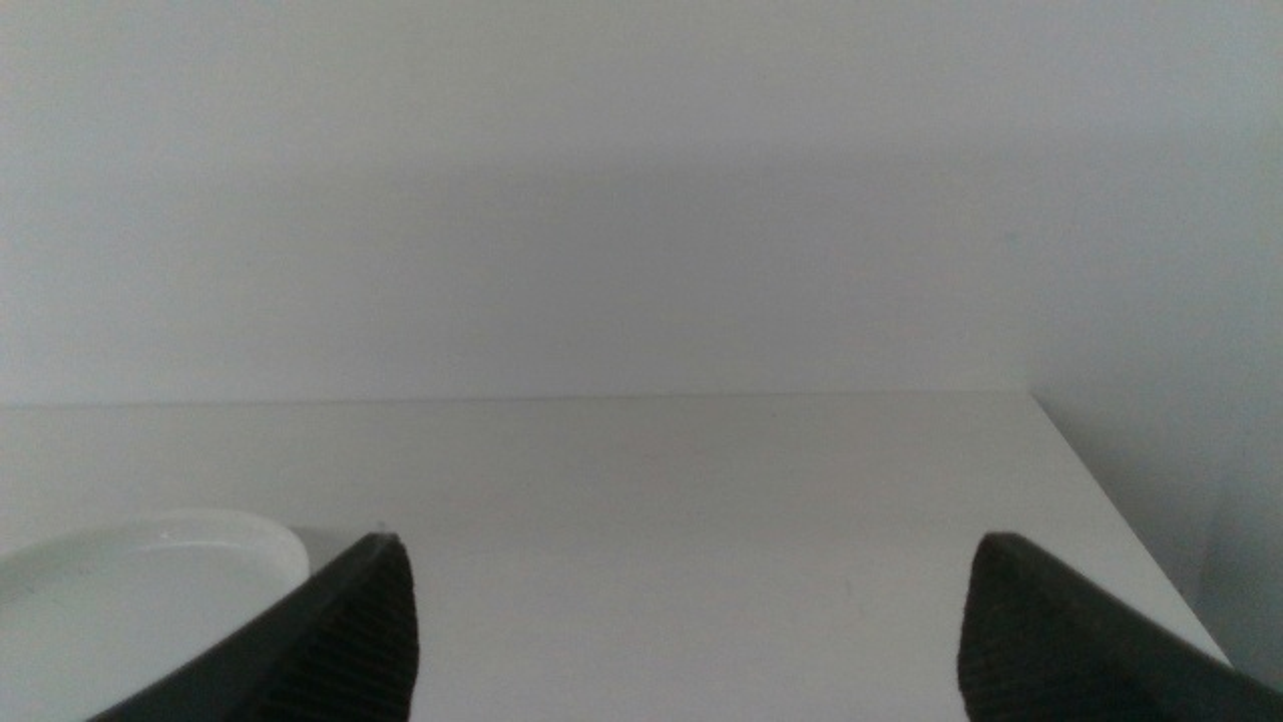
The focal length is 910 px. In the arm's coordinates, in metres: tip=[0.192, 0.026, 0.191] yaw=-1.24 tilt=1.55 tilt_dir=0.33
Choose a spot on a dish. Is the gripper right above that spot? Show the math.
Dish: at (141, 588)
Going straight down, the gripper lands: below the picture
Offset right in the picture ≈ -0.256 m
Offset up in the picture ≈ 0.276 m
Picture right, in the arm's axes = (cos(yaw), sin(yaw)) = (cos(-1.24), sin(-1.24)) = (0.325, -0.946)
Picture up, in the arm's axes = (-sin(yaw), cos(yaw)) = (0.946, 0.325)
Move = offset right · picture right + offset up · picture up = -0.256 · (0.325, -0.946) + 0.276 · (0.946, 0.325) = (0.178, 0.332) m
Target = tip + move = (0.192, 0.026) + (0.178, 0.332) = (0.370, 0.358) m
Distance to move = √(0.178² + 0.332²) = 0.377 m
Lined up (within 0.02 m)? 0.377 ≥ 0.02, so no
